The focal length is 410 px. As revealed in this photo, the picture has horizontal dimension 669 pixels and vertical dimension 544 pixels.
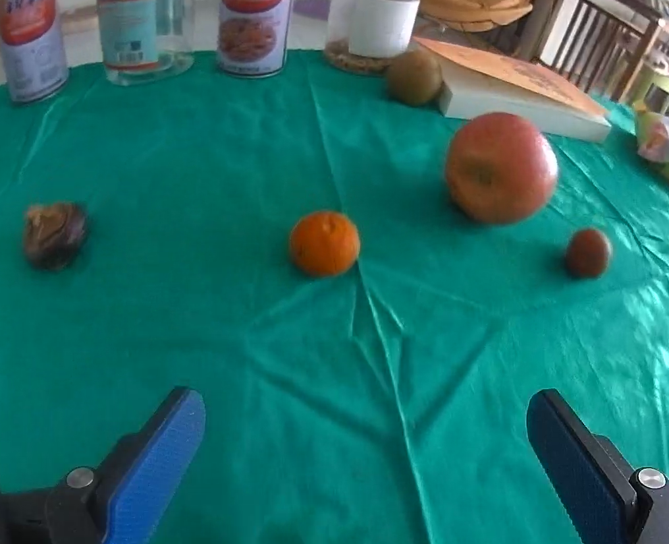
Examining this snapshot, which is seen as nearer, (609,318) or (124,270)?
(124,270)

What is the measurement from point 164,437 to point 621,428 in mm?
205

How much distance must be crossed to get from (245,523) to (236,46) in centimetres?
32.9

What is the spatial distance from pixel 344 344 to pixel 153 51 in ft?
0.943

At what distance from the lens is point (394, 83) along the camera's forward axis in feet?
1.023

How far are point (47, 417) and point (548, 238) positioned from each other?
0.295 meters

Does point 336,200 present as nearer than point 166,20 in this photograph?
Yes

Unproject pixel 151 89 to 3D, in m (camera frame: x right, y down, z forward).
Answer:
(-0.155, -0.152, 0.292)

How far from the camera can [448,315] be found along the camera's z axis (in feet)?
0.626

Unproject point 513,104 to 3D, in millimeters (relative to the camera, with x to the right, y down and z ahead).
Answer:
(158, -152, 318)

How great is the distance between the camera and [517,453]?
0.491 ft

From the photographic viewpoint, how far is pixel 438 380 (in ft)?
0.553

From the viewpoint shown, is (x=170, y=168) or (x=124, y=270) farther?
(x=170, y=168)

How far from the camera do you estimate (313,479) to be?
137mm

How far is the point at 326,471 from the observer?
0.139 meters

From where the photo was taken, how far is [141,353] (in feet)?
0.518

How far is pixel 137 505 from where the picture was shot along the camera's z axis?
69 mm

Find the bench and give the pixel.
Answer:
[237, 157]
